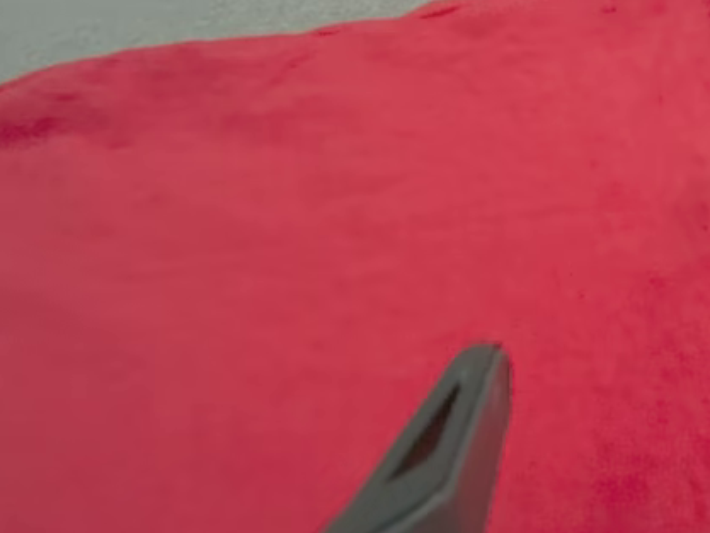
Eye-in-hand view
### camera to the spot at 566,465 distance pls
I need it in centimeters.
12.7 cm

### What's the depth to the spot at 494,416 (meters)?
0.100 m

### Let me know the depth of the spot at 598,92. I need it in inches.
7.4 in

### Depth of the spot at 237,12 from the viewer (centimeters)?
29.1 cm

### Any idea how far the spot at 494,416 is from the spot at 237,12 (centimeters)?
22.1 cm

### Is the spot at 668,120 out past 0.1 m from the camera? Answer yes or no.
yes

